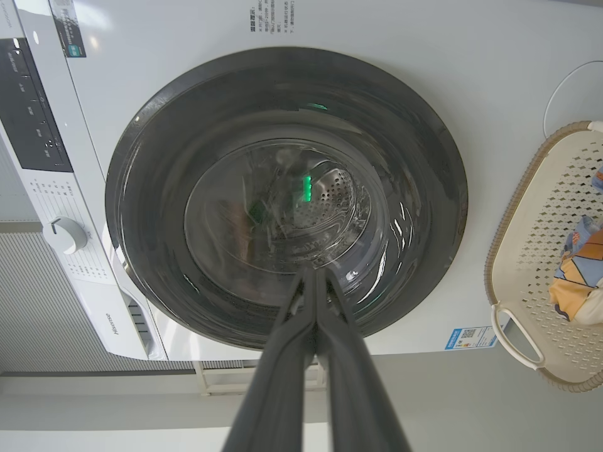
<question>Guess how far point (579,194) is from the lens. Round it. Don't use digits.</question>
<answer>sixteen inches</answer>
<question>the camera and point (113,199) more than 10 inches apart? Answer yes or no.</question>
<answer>yes</answer>
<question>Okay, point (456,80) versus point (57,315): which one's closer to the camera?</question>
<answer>point (456,80)</answer>
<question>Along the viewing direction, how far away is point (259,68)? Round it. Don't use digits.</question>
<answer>eleven inches</answer>
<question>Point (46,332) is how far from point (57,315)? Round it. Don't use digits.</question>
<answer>seven inches</answer>
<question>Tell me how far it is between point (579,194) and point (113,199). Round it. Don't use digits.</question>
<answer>twenty-three inches</answer>
